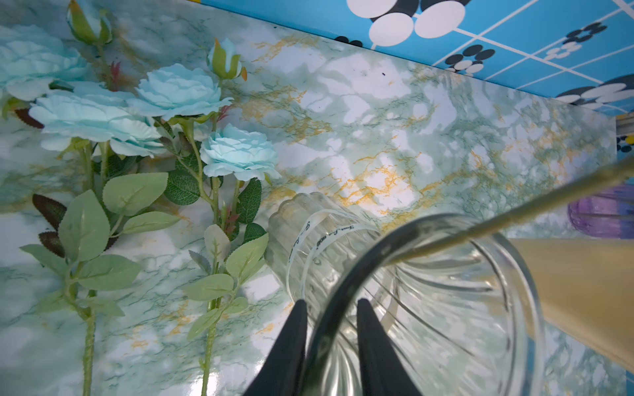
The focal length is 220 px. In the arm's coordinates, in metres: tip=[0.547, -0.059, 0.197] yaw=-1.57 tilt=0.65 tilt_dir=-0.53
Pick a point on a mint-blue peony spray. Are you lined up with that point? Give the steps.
Mint-blue peony spray: at (179, 92)
Going straight down, the gripper lands at: (272, 243)
Gap right in the picture ≈ -0.083 m
Gap up in the picture ≈ 0.123 m
Picture right, in the arm's axes = (cos(yaw), sin(yaw)) = (cos(-1.57), sin(-1.57)) = (0.001, -1.000)
Picture up, in the arm's axes = (-sin(yaw), cos(yaw)) = (1.000, 0.001)
Move = gap right * picture right + gap up * picture up = -0.083 * (0.001, -1.000) + 0.123 * (1.000, 0.001) = (0.123, 0.083) m
Target = tip + move = (0.547, -0.059) + (0.123, 0.083) = (0.670, 0.024) m
Distance to move = sqrt(0.123^2 + 0.083^2) = 0.148 m
Lined up (within 0.02 m)? 0.148 >= 0.02, so no
